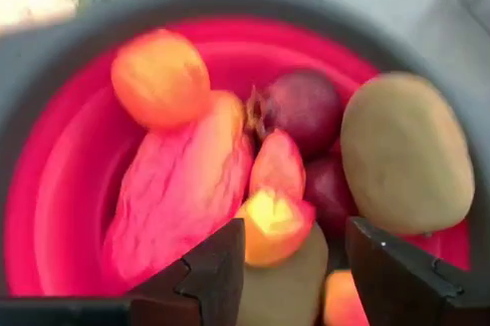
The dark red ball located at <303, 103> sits 64 millimeters from the gripper's fingertips.
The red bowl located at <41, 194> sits 92 millimeters from the gripper's fingertips.
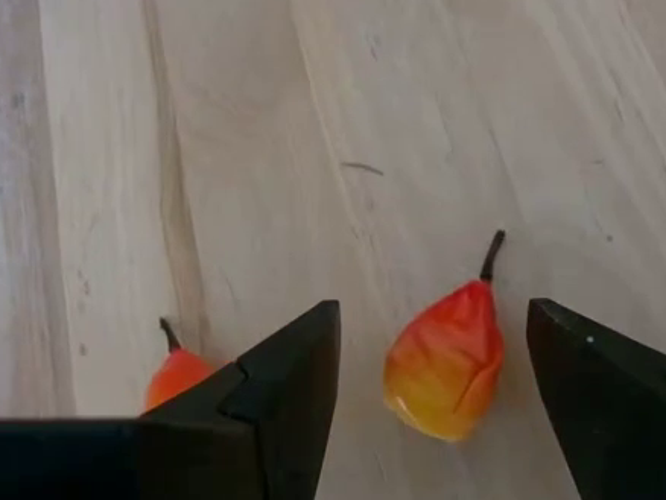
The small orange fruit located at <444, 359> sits 10 millimeters from the gripper's fingertips.
